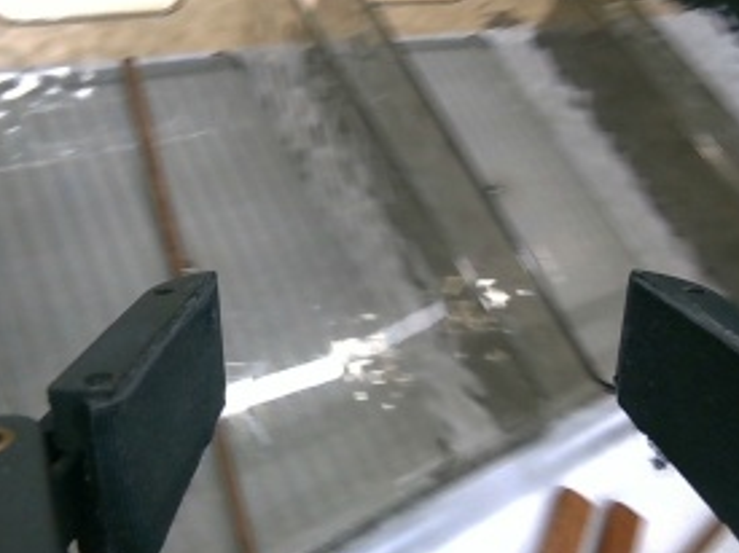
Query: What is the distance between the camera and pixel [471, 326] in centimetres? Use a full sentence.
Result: The depth of pixel [471, 326] is 21.6 centimetres.
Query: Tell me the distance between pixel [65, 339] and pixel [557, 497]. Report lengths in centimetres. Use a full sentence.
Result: The distance separating pixel [65, 339] and pixel [557, 497] is roughly 21.6 centimetres.
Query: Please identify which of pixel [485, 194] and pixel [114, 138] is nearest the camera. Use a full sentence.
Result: Pixel [485, 194] and pixel [114, 138] differ in depth, and the closer of them is pixel [485, 194].
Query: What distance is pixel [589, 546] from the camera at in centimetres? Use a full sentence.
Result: In camera coordinates, pixel [589, 546] has a depth of 25.4 centimetres.
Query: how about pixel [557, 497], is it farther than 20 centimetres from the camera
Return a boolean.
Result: True
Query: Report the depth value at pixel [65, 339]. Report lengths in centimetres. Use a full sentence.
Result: The depth of pixel [65, 339] is 23.0 centimetres.
